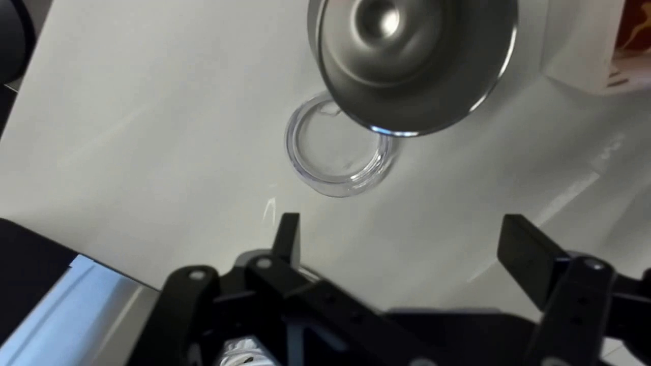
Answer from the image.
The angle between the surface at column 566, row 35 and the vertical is 0°.
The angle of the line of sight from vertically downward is 29°.
